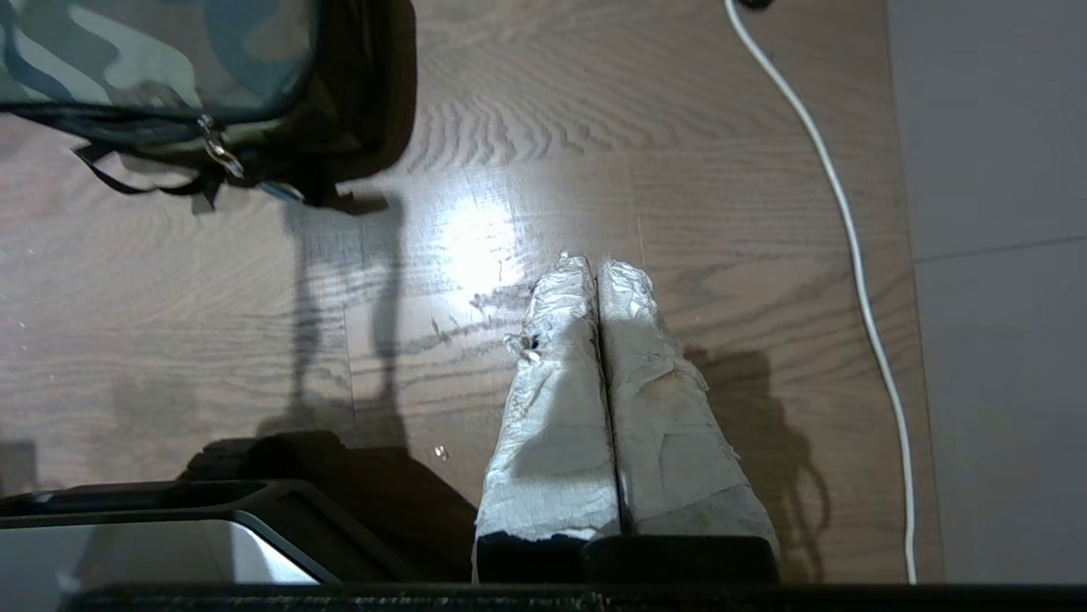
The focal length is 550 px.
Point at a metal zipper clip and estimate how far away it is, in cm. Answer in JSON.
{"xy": [216, 150], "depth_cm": 46.0}
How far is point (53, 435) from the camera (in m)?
0.619
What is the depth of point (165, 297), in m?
0.610
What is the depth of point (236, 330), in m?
0.605
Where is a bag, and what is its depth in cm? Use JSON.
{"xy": [224, 87], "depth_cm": 43.3}
